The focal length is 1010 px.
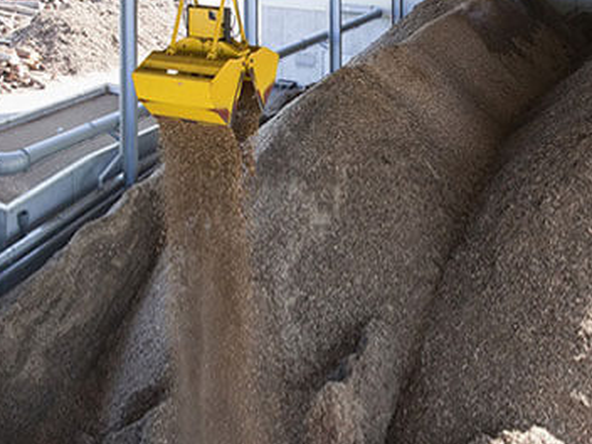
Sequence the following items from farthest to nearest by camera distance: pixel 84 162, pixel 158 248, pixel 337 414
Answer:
1. pixel 84 162
2. pixel 158 248
3. pixel 337 414

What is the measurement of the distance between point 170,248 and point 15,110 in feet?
27.1

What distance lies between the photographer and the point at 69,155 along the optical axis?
1371cm

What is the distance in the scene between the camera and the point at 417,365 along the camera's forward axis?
8.72 m

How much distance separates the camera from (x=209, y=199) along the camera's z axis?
7.81 meters

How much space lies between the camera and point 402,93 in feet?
38.9

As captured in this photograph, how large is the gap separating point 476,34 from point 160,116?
965 centimetres

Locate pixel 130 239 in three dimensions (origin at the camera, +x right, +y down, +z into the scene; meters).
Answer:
(-1.75, 0.19, 10.77)

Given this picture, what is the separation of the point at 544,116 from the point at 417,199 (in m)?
3.06

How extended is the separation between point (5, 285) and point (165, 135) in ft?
14.9

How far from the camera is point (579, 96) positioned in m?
12.5

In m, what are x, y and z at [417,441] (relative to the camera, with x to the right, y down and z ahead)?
(0.97, 1.74, 8.08)

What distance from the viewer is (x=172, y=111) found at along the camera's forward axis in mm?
6482

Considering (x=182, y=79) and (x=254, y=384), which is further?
(x=254, y=384)

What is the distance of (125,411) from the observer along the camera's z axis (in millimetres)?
8929

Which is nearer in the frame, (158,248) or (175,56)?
(175,56)

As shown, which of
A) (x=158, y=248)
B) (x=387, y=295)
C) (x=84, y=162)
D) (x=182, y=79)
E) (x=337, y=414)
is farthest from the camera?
(x=84, y=162)

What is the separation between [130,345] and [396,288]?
260cm

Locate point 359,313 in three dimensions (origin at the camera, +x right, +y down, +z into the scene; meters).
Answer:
(0.56, 0.81, 9.02)

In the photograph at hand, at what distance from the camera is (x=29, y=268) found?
38.4 feet

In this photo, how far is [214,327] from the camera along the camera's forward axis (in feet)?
26.6

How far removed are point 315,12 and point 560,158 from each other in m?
11.5

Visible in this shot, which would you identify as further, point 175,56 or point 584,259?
point 584,259
